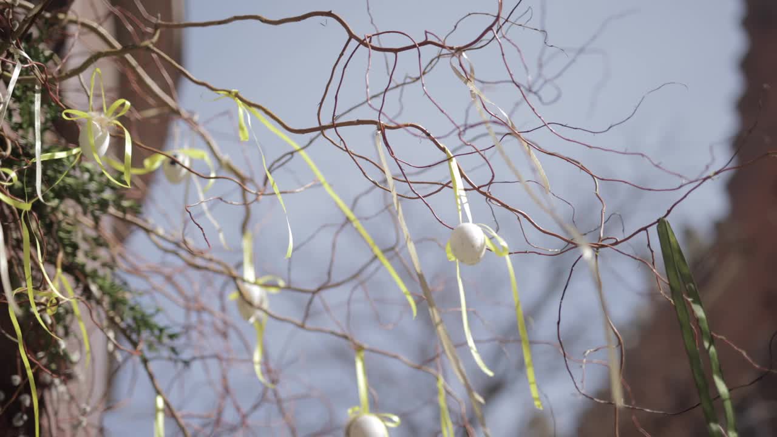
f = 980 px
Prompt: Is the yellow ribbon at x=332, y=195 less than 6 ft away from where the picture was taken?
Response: yes

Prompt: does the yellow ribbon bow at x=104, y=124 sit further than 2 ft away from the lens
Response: yes

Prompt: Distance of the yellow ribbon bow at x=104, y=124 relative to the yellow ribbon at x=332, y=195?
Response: 1 ft

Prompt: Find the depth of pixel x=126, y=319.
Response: 5 ft

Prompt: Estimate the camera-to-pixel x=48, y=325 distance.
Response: 4 ft

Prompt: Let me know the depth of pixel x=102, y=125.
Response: 4 ft

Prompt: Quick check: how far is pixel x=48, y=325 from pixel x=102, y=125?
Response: 1 ft

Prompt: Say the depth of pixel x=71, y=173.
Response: 4 ft

